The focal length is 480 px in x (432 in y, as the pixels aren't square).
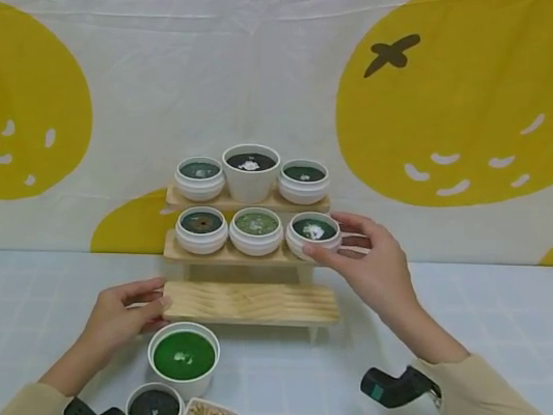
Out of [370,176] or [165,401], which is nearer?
[165,401]

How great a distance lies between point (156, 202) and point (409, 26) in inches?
15.35

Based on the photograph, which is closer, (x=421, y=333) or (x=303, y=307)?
(x=421, y=333)

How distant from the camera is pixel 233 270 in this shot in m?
0.700

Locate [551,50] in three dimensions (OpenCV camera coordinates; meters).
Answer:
(0.281, -0.183, 0.542)

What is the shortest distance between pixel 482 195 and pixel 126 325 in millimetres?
474

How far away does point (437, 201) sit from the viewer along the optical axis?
677 mm

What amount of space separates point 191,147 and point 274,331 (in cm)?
27.2

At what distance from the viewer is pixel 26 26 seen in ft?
1.479

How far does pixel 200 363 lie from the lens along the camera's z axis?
52.6 centimetres

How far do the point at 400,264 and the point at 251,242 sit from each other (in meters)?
0.155

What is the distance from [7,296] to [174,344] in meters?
0.260

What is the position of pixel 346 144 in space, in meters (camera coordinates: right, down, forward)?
(0.083, -0.086, 0.607)

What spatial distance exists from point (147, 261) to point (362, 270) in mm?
330

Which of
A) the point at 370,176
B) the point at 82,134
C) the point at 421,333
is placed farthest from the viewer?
the point at 370,176

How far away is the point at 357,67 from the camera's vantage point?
538 millimetres

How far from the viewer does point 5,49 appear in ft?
1.520

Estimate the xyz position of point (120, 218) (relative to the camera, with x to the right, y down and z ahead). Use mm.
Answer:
(-220, 19, 662)

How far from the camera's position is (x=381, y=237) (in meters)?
0.534

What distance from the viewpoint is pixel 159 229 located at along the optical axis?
68.4 centimetres

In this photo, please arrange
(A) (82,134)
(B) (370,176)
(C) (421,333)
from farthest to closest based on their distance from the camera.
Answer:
(B) (370,176) > (A) (82,134) > (C) (421,333)

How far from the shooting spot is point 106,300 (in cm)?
53.2
